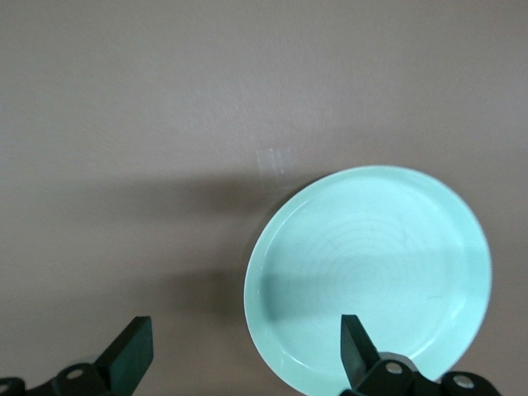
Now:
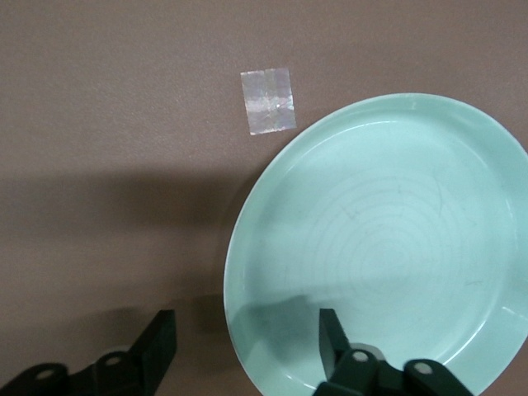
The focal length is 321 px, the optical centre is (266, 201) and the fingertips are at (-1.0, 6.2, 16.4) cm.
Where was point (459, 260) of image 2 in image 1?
[422, 280]
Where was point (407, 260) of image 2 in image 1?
[379, 279]
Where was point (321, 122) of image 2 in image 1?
[311, 183]
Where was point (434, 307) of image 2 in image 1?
[401, 311]
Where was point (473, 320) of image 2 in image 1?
[434, 325]
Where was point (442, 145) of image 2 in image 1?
[405, 197]
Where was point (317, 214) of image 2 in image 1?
[310, 243]
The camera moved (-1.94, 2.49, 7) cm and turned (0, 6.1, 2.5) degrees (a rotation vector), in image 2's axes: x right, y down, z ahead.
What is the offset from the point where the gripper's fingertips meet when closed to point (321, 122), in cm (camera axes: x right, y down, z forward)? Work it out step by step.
Same point in image 1: (311, 183)
Lens distortion: small
Corrected for the turn = (311, 183) rotated by (0, -6.1, -2.5) degrees = (276, 182)
Parallax in y = 182 - 122 = 60 px
Pixels from centre = 182 - 201 = -19 px
Depth = (focal length * move down - pixels from centre * move ahead) / parallax = (321 * 2.49 - (-19) * 7) / 60 = (799.29 - (-133)) / 60 = 932.29 / 60 = 15.5 cm
Right of the camera = (x - centre x) * depth / focal length = (321 - 266) * 15.5 / 321 = 2.7 cm
Down from the camera = (y - centre y) * depth / focal length = (122 - 201) * 15.5 / 321 = -3.8 cm
From the fingertips = (right, down, depth) - fingertips = (2.7, -3.8, 15.5) - (-1.0, 6.2, 16.4) = (3.7, -10.0, -0.9) cm
Between the fingers? no
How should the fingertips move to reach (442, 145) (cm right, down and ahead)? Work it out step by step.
Same point in image 1: (405, 197)
Lens distortion: small
Corrected for the turn = (405, 197) rotated by (0, -6.1, -2.5) degrees = (366, 192)
Parallax in x = 366 - 442 = -76 px
Pixels from centre = 366 - 266 = 100 px
Depth = (focal length * move right - pixels from centre * move ahead) / parallax = (321 * (-1.94) - 100 * 7) / (-76) = (-622.74 - 700) / (-76) = -1322.74 / (-76) = 17.4 cm
Right of the camera = (x - centre x) * depth / focal length = (442 - 266) * 17.4 / 321 = 9.5 cm
Down from the camera = (y - centre y) * depth / focal length = (145 - 201) * 17.4 / 321 = -3.0 cm
From the fingertips = (right, down, depth) - fingertips = (9.5, -3.0, 17.4) - (-1.0, 6.2, 16.4) = (10.5, -9.2, 1.0) cm
Between the fingers? no
